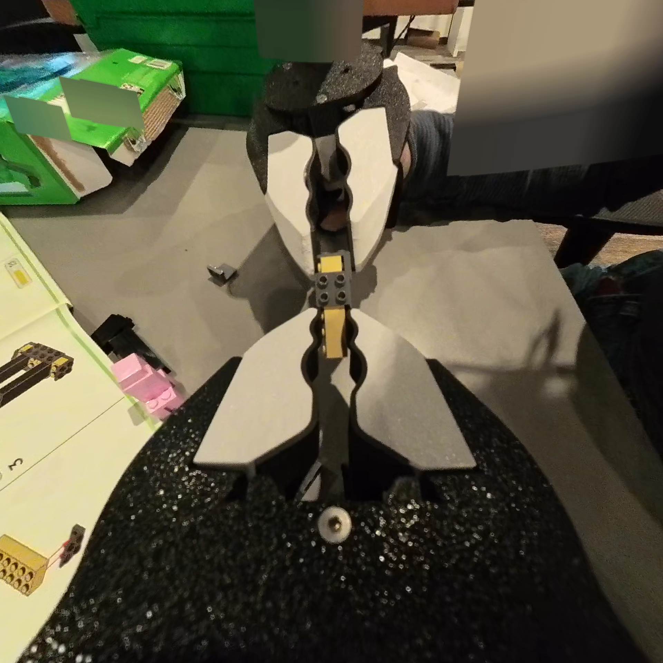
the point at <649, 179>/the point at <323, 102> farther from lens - the point at <649, 179>
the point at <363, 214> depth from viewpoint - 5.2 inches
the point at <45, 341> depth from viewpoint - 7.2 inches
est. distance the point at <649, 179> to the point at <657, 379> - 6.9 inches
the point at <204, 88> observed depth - 15.4 inches
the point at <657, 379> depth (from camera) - 7.1 inches
